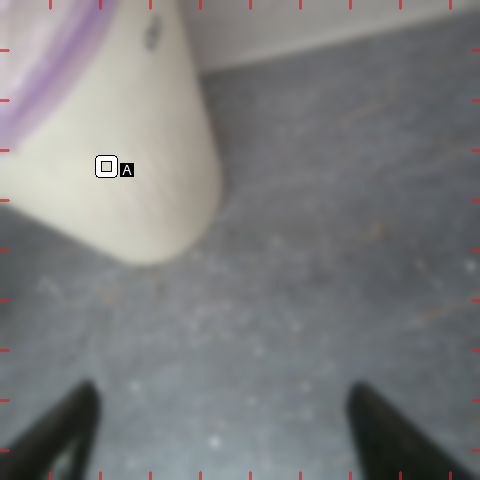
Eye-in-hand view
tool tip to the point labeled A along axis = 5.8 in
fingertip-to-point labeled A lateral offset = 3.5 in to the left
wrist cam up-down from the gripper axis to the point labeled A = 1.6 in up
